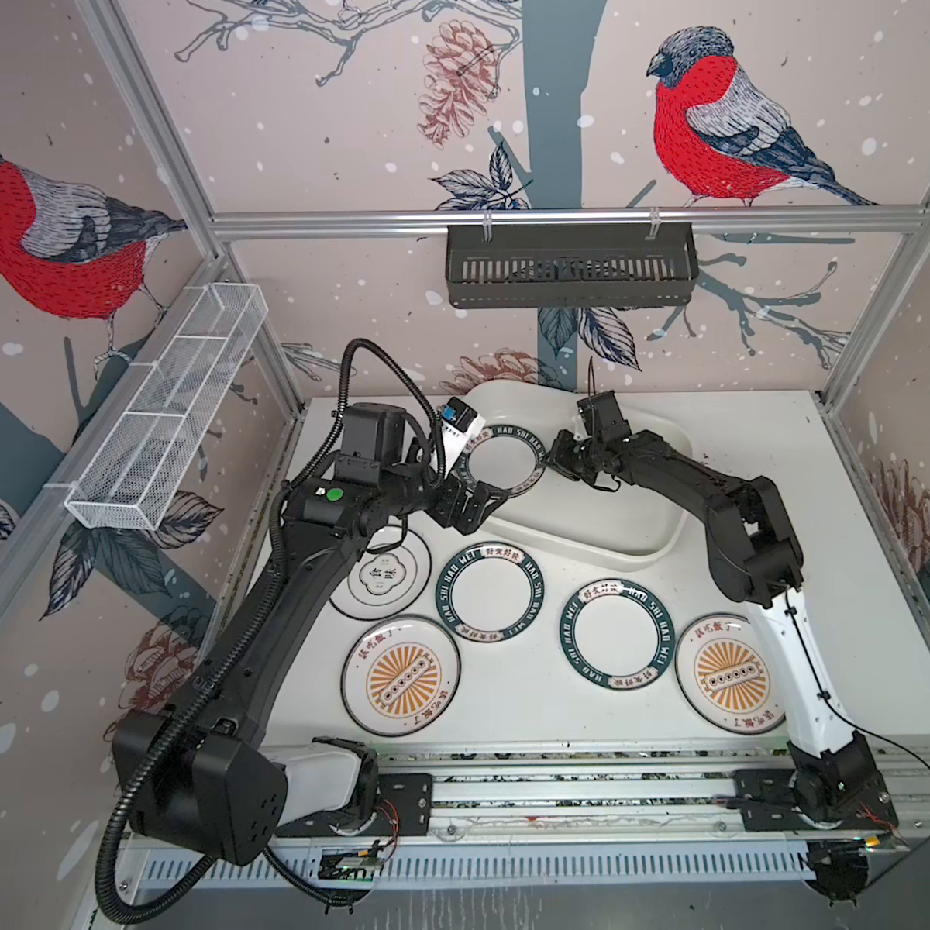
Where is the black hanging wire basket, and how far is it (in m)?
(519, 265), 1.080 m
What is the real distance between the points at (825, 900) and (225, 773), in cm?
71.6
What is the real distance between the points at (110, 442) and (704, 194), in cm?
94.6
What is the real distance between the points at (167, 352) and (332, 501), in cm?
47.0
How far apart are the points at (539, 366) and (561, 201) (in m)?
0.362
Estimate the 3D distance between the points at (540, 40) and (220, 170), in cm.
53.8
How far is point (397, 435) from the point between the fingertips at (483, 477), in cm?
18.9
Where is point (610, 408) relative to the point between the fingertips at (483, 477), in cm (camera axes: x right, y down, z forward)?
19.0, -10.2, 11.3
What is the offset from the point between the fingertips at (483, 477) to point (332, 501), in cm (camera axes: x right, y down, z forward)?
-12.3, 1.0, -23.5
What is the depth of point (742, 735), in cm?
79.7
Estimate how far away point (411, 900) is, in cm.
68.7
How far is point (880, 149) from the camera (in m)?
0.880
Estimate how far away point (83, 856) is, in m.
0.700
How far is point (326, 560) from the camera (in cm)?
50.0
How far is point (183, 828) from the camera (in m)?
0.413
